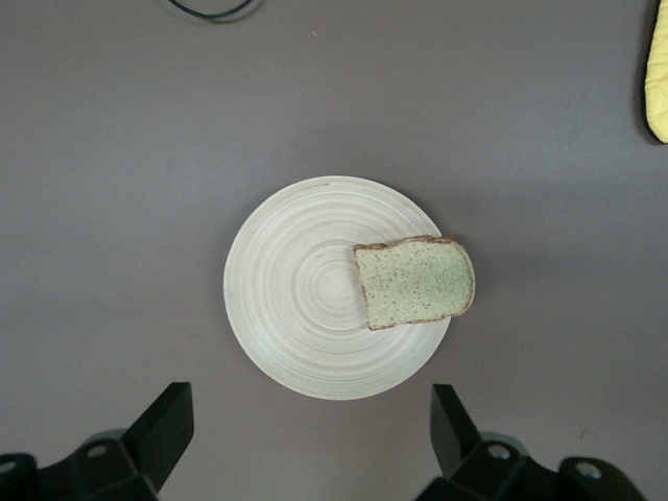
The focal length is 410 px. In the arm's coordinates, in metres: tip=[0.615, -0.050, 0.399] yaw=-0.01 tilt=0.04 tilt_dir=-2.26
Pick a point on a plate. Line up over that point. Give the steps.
Plate: pixel (290, 282)
Spot straight below the gripper: (337, 265)
Error right in the picture ≈ -0.065 m
Error up in the picture ≈ -0.023 m
Picture right, in the arm's axes = (cos(yaw), sin(yaw)) = (cos(-0.01), sin(-0.01)) = (1.000, -0.010)
Picture up, in the arm's axes = (-sin(yaw), cos(yaw)) = (0.010, 1.000)
Move = error right * picture right + error up * picture up = -0.065 * (1.000, -0.010) + (-0.023) * (0.010, 1.000) = (-0.065, -0.022) m
New position = tip + move = (0.615, -0.050) + (-0.065, -0.022) = (0.550, -0.072) m
Length of the move = sqrt((-0.065)^2 + (-0.022)^2) = 0.069 m
Lined up before the move (within 0.02 m)? 0.069 >= 0.02, so no
